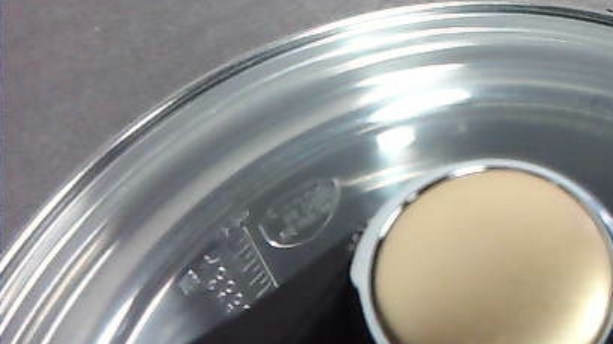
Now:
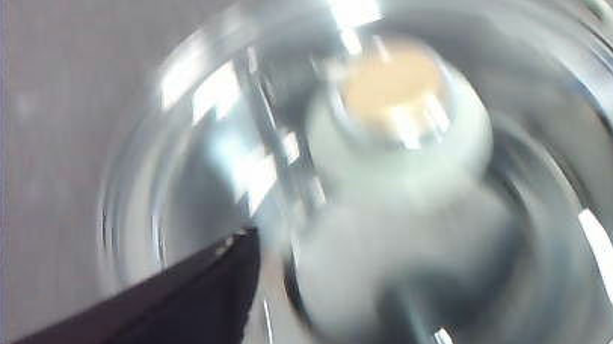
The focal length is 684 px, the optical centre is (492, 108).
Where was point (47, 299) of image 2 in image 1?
out of view
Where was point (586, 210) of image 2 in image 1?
out of view
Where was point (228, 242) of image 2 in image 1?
on the gripper
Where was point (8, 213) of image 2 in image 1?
out of view
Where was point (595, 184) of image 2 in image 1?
out of view
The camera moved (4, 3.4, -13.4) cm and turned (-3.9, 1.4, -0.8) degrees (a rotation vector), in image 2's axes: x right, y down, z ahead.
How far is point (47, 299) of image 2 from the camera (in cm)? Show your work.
In image 1: out of view, so can't triangulate
Depth by eye: about 40.6 cm
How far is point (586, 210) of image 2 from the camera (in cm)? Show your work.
In image 1: out of view, so can't triangulate
Depth by eye: about 36.2 cm
